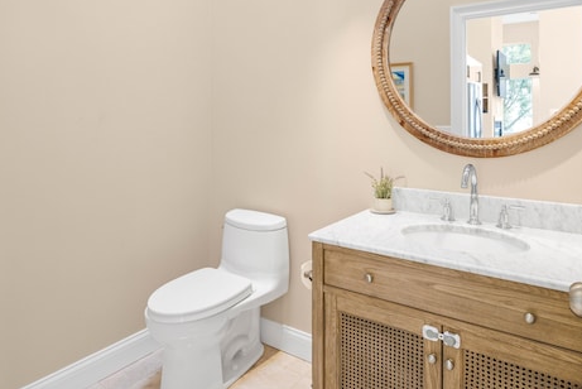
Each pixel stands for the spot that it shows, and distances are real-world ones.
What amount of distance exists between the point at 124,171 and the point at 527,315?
188 cm

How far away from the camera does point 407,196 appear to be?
195 cm

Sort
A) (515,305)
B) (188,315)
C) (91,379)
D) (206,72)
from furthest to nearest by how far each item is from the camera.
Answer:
(206,72), (91,379), (188,315), (515,305)

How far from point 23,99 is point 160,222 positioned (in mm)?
922

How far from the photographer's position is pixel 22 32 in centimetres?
177

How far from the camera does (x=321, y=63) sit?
7.11 ft

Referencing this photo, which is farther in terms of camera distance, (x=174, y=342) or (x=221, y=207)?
(x=221, y=207)

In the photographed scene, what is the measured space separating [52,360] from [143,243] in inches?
27.0

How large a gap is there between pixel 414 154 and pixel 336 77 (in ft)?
1.83

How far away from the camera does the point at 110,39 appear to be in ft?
6.86

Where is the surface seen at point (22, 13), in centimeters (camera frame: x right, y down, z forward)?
(-112, -75, 176)

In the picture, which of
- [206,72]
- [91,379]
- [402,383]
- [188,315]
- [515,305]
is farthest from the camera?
[206,72]

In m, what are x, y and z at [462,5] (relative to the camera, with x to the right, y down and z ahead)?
(0.72, -0.79, 1.79)

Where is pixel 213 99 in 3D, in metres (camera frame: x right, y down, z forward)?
(-0.48, -0.59, 2.63)

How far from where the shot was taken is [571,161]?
160 cm

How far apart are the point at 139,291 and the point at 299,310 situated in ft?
2.91

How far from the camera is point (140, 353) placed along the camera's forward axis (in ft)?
7.68

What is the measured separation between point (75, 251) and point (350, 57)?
1.63 meters

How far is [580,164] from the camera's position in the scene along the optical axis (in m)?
1.58

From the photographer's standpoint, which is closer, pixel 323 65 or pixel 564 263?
pixel 564 263

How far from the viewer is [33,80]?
5.98 feet

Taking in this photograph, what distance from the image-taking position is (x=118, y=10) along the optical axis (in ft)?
6.91

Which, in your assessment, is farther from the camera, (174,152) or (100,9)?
(174,152)
